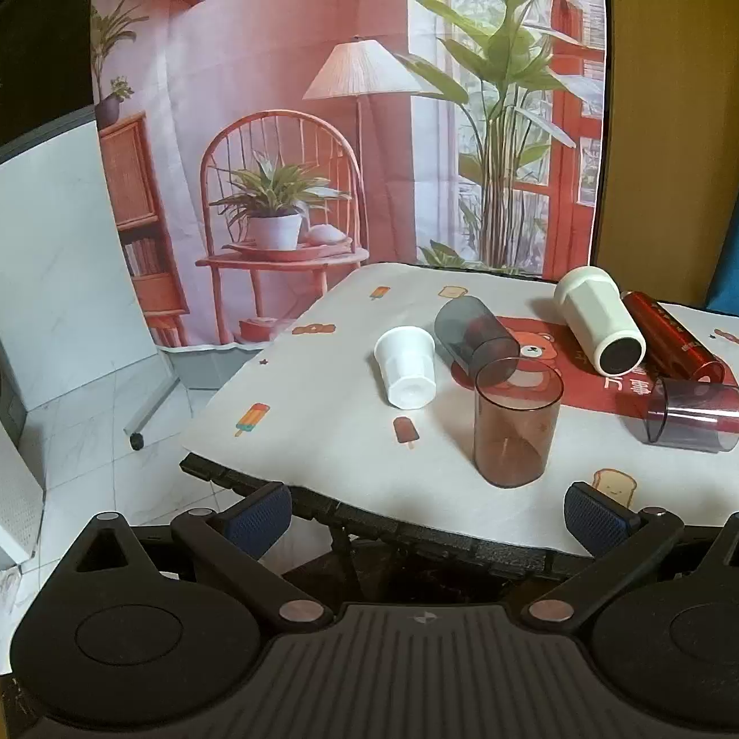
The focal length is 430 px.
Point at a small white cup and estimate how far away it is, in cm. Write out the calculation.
Location: (403, 352)
Opposite edges: (403, 326), (405, 409)
Size in pixels = sqrt((405 - 403)^2 + (409 - 326)^2) = 83 px
Actual size: about 8.7 cm
Distance from the camera = focal length * actual size / size in pixels = 430 * 8.7 / 83 = 45.1 cm
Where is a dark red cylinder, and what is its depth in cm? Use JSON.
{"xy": [681, 357], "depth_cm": 42.5}
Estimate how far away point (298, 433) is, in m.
0.412
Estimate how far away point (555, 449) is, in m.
0.387
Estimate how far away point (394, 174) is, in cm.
81.0
